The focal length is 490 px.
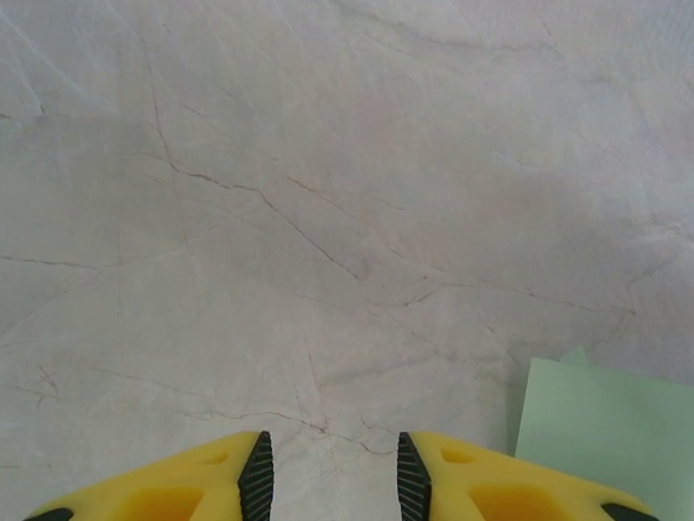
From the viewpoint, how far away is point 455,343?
0.792 feet

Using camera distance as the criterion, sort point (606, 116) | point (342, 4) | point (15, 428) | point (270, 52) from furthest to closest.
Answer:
1. point (606, 116)
2. point (342, 4)
3. point (270, 52)
4. point (15, 428)

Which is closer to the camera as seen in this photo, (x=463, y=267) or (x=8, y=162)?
(x=8, y=162)

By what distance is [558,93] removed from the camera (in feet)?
1.090

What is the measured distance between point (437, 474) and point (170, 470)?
40 millimetres

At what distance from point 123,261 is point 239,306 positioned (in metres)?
0.046

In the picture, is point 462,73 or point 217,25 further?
point 462,73

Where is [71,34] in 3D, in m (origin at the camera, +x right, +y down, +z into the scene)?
(-0.104, -0.086, 0.181)

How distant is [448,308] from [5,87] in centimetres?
20.5

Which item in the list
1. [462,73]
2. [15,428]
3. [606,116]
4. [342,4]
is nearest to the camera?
[15,428]

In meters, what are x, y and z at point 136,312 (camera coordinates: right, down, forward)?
(-0.075, 0.019, 0.171)

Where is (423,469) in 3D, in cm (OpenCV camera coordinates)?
(1.2, 3.2, 7.3)

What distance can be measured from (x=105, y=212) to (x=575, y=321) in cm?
25.8

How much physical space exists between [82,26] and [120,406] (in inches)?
5.65

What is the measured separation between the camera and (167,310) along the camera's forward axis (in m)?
0.176

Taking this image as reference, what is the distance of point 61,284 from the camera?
0.161 metres

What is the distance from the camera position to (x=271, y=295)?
0.198m

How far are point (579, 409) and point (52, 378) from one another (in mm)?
254

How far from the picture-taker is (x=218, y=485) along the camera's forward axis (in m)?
0.067

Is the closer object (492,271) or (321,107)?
(321,107)

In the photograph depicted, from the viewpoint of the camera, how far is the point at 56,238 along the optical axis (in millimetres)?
163

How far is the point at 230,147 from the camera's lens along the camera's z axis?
204 millimetres

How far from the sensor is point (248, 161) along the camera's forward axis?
0.677ft
